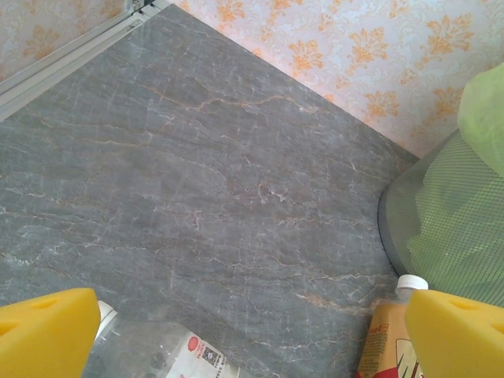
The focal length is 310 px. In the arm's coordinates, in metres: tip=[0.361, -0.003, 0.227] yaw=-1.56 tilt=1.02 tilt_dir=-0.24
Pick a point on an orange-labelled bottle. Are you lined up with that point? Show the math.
Orange-labelled bottle: pixel (390, 331)
Where the gripper would land if it went straight down: (175, 341)
Error right in the image ≈ 0.202 m
Error up in the image ≈ 0.013 m
Image right, in the arm's axes = (cos(yaw), sin(yaw)) = (cos(-1.56), sin(-1.56)) = (0.011, -1.000)
Image up, in the arm's axes = (-sin(yaw), cos(yaw)) = (1.000, 0.011)
Move = error right * image right + error up * image up = 0.202 * (0.011, -1.000) + 0.013 * (1.000, 0.011) = (0.015, -0.202) m
New position = tip + move = (0.361, -0.003) + (0.015, -0.202) = (0.376, -0.205) m
Distance to move = sqrt(0.015^2 + (-0.202)^2) = 0.203 m
Lined up (within 0.02 m)? 0.203 >= 0.02, so no
